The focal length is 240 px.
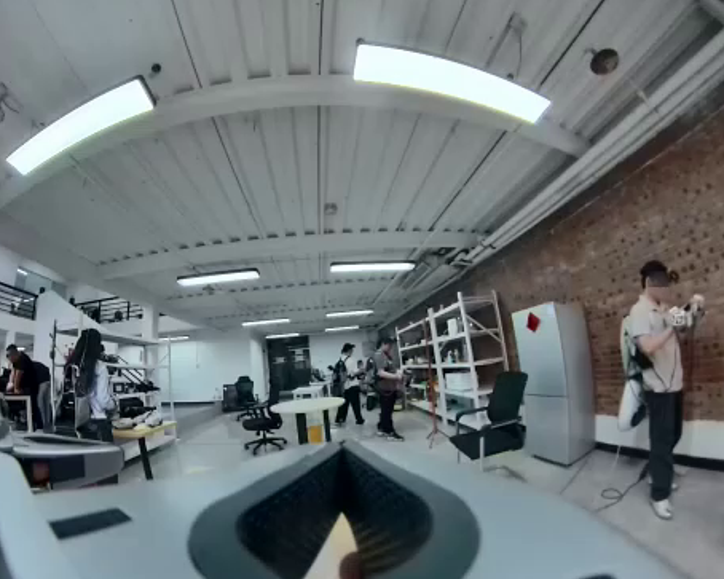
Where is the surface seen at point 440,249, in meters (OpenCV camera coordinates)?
(1.327, -0.683, 4.002)

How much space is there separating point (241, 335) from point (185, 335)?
1.468m

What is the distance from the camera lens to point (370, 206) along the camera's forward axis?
8.915 feet

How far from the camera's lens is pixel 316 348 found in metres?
5.915

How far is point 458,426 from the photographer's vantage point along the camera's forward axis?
6.428 feet

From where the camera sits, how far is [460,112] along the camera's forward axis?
1.396 meters

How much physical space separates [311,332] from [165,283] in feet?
11.727

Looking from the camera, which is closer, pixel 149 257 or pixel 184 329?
pixel 149 257

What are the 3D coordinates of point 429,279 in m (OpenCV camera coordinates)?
(1.313, -0.197, 4.628)

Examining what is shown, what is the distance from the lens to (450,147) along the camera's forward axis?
195.8 centimetres

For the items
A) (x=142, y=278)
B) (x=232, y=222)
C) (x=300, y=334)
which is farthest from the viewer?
(x=300, y=334)

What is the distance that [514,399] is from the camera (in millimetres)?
1671

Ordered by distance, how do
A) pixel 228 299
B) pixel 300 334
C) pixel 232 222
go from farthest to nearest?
pixel 300 334 > pixel 228 299 > pixel 232 222

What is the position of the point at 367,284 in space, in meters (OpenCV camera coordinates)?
(0.123, -0.106, 5.247)

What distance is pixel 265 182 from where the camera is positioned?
207.0cm

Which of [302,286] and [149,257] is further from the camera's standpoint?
[302,286]

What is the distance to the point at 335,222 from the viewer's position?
292.6 centimetres

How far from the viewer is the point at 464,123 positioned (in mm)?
1710

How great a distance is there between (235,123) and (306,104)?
591 millimetres

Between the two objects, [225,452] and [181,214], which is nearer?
[181,214]

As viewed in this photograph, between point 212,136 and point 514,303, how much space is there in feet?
12.316

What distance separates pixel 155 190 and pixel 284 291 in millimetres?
3364

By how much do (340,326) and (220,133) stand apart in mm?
5166
